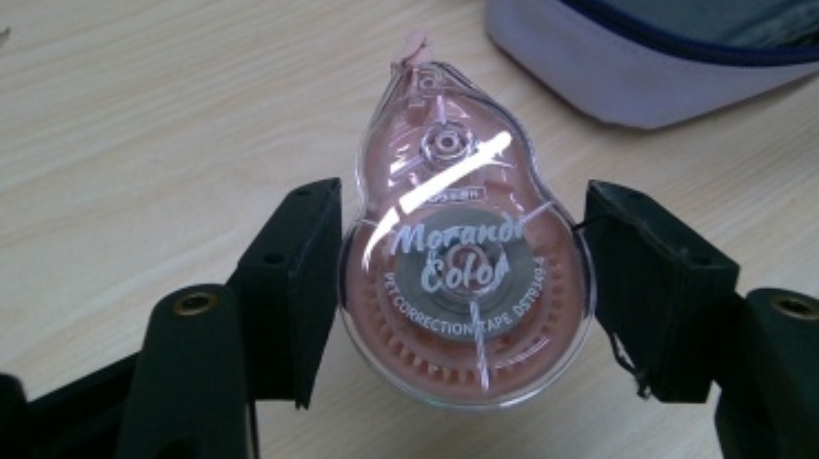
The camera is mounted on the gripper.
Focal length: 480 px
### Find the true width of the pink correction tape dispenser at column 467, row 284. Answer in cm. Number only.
4.0

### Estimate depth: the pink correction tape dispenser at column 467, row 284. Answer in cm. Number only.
7.5

